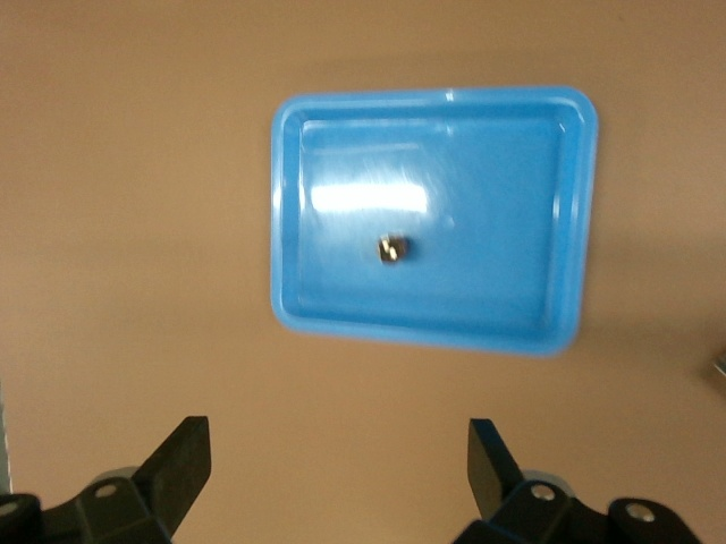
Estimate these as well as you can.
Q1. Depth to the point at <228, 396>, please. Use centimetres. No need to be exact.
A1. 58

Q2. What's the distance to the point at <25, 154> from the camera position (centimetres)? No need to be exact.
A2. 61

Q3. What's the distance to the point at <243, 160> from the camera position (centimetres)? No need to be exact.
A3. 53

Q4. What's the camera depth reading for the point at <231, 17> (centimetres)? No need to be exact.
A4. 51

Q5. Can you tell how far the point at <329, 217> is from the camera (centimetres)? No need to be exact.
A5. 52

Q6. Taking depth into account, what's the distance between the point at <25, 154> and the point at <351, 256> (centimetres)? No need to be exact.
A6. 49

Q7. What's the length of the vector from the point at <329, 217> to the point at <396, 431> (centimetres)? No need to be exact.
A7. 27

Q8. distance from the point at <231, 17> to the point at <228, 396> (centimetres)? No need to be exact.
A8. 47

